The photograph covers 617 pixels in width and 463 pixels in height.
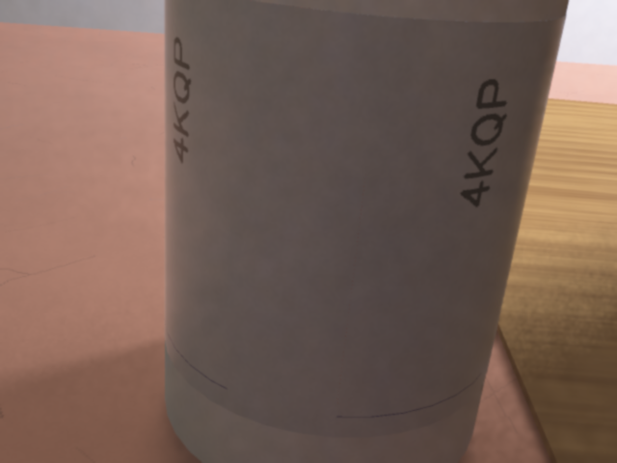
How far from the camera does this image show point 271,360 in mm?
113

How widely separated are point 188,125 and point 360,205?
3.0 centimetres

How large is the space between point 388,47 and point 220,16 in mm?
24

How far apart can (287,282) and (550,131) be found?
0.947 ft

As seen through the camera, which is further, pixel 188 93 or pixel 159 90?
pixel 159 90

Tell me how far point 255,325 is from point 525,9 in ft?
0.198

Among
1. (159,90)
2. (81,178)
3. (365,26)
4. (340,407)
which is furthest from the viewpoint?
(159,90)

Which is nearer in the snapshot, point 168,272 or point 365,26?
point 365,26

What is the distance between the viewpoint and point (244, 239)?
0.351 feet

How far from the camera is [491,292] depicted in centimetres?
11.9

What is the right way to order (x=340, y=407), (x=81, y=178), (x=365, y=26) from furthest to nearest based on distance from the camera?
(x=81, y=178) → (x=340, y=407) → (x=365, y=26)

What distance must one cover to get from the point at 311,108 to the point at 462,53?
0.069 ft

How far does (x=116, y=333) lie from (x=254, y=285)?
0.069m

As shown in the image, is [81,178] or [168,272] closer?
[168,272]

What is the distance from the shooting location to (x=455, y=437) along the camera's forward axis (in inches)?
5.12

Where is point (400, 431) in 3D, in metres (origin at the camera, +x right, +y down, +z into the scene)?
(0.015, 0.033, 0.119)

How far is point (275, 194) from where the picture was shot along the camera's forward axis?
10.2 cm

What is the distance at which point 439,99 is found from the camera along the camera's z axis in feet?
0.313

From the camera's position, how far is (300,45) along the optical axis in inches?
3.65

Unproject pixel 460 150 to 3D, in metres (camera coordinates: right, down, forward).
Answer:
(0.021, -0.011, 0.100)

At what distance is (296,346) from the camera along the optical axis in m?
0.111

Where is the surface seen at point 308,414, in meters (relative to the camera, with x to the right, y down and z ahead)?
(0.000, 0.030, 0.115)

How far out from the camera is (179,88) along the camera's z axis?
109mm
